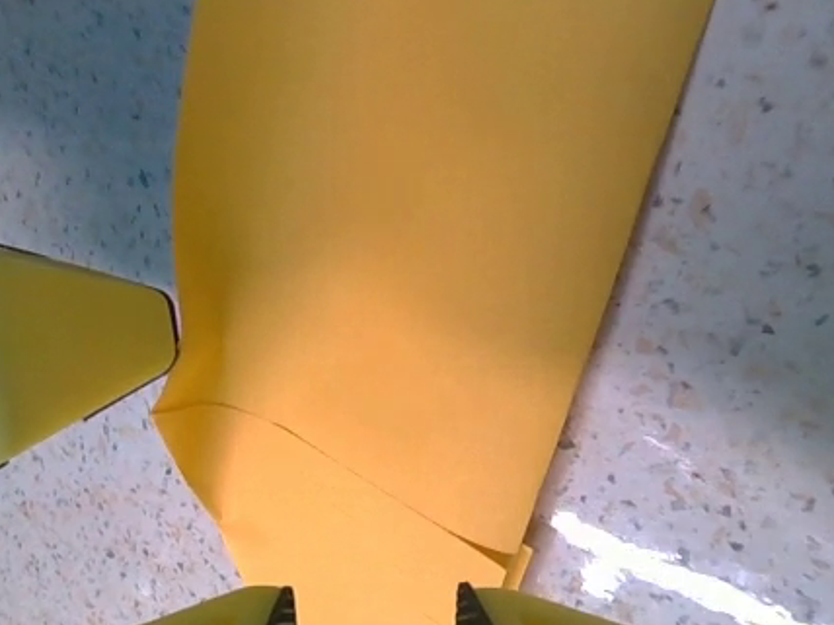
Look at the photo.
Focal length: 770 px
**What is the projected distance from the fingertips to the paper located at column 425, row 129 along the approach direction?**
8 cm

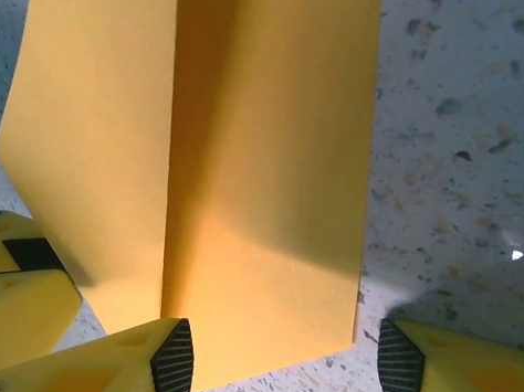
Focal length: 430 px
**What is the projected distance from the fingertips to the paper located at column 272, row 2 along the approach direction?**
2 cm

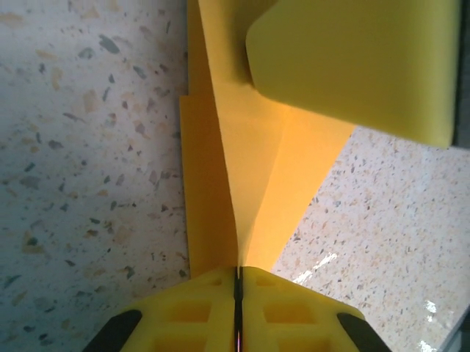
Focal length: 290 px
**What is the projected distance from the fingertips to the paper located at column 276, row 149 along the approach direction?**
3 cm

